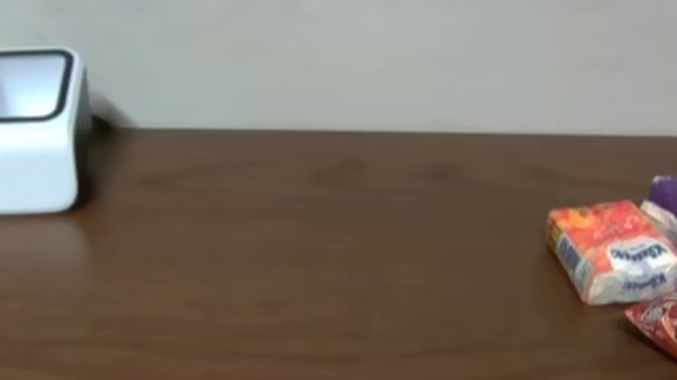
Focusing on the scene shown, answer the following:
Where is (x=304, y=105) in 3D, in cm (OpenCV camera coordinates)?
(-3.1, -7.3, 60.7)

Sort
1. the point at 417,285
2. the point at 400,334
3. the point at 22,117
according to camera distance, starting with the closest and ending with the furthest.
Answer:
1. the point at 400,334
2. the point at 417,285
3. the point at 22,117

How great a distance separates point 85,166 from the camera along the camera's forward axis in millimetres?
541

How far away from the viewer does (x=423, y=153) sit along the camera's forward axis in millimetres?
583

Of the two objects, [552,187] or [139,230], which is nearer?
[139,230]

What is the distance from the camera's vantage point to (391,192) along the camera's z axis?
1.716 feet

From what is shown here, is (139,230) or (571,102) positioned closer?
(139,230)

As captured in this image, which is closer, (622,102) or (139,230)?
(139,230)

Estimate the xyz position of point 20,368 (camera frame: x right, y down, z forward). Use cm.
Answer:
(-16.4, 9.2, 33.3)

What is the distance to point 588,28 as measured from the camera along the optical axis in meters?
0.59

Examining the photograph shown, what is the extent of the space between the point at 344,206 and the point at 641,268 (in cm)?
19.4

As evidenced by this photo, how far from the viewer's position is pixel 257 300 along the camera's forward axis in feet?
1.30

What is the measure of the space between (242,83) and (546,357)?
0.35 meters

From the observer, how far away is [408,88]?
60.3 centimetres

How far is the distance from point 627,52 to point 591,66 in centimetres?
2.9

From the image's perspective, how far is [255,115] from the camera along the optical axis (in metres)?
0.61

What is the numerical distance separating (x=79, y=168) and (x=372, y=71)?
25.7cm

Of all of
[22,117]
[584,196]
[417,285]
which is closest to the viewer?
[417,285]

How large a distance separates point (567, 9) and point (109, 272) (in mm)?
409

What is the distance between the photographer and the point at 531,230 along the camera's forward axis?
48.0 centimetres

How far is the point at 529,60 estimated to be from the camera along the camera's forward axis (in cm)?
59.7

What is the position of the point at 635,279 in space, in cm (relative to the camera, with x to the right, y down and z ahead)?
(16.1, 5.0, 39.6)

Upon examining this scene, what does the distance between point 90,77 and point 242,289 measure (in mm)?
291
